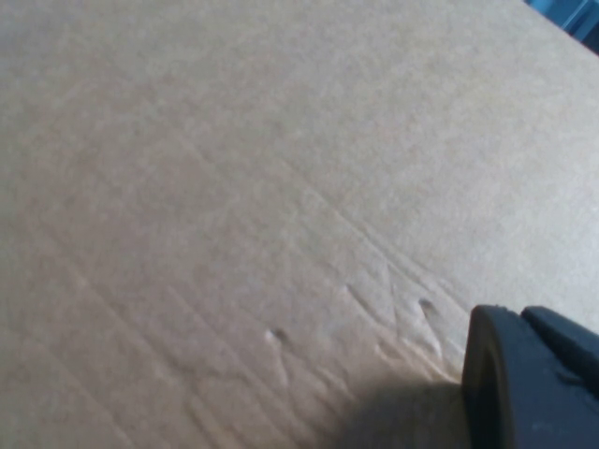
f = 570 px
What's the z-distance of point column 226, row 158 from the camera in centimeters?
13.9
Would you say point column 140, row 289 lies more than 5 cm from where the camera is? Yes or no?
Yes.
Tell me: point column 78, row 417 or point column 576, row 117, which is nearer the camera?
point column 78, row 417
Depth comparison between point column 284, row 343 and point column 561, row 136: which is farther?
point column 561, row 136
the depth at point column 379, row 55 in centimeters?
18.1
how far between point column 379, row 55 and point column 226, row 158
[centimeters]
7.2
